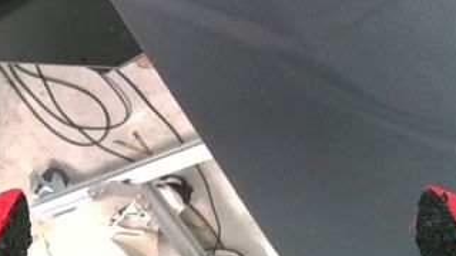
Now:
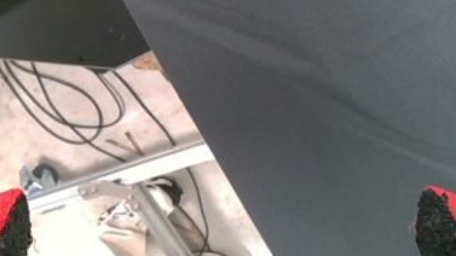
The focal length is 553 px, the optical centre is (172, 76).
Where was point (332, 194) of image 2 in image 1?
[323, 173]
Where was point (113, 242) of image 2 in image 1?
[125, 242]
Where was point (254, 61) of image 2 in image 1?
[235, 40]
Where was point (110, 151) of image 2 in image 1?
[118, 152]
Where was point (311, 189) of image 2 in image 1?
[301, 169]
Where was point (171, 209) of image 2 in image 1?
[182, 208]
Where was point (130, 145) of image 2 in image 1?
[138, 145]
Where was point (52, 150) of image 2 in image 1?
[60, 153]
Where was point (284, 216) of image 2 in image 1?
[275, 198]
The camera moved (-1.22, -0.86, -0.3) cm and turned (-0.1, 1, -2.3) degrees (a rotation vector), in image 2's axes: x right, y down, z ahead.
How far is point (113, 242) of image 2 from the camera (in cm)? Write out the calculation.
Match in image 1: (125, 242)
Lens distortion: small
Corrected for the turn = (125, 242) rotated by (0.1, -1, 2.3) degrees = (109, 239)
Disparity in x = 109 - 113 = -4 px, too small to triangulate
Depth by eye ≈ 145.9 cm
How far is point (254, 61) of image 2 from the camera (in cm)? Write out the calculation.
Match in image 1: (235, 40)
Lens distortion: small
Corrected for the turn = (235, 40) rotated by (0.1, -1, 2.3) degrees = (227, 41)
Disparity in x = 227 - 254 = -27 px
Pixels from centre = 227 - 172 = 55 px
Depth = (focal length * move right - pixels from centre * move ahead) / disparity = (553 * (-1.22) - 55 * (-0.3)) / (-27) = (-674.66 - (-16.5)) / (-27) = -658.16 / (-27) = 24.4 cm
